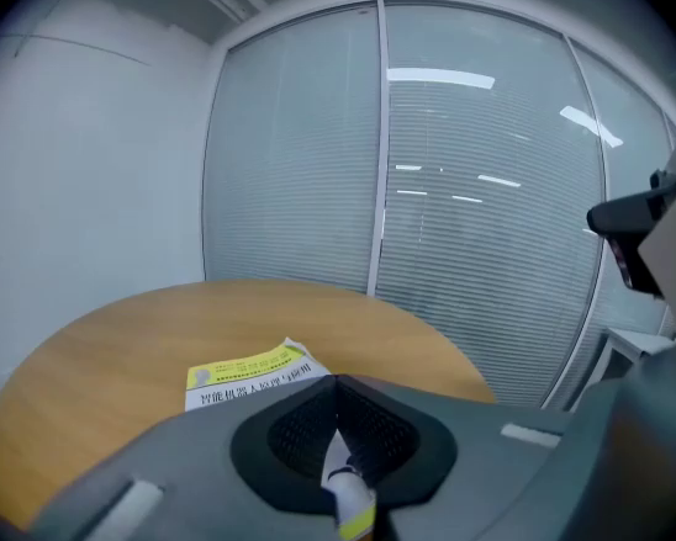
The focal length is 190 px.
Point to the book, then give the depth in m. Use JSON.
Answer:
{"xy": [249, 374], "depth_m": 0.235}

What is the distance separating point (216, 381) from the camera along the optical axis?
20.6cm

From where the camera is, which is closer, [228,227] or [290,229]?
[290,229]

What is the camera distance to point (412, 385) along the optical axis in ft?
0.824

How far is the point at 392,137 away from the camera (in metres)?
0.673

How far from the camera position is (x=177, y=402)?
0.520 feet

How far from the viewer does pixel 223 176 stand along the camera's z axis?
37.69 inches

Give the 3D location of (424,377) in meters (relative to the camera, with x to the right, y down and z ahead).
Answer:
(0.149, 0.179, 0.269)

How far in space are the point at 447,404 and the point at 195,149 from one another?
160.3 centimetres

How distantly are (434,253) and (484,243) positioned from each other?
0.206 meters

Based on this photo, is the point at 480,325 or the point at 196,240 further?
the point at 196,240

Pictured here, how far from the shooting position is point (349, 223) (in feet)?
2.561

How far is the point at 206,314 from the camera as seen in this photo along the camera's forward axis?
0.407 metres

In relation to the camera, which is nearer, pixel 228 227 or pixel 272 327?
pixel 272 327

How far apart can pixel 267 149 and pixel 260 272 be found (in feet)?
2.141

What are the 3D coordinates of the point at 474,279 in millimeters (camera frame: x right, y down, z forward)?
(549, 26, 657)

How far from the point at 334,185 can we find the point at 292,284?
459mm

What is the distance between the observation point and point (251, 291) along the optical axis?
0.619m
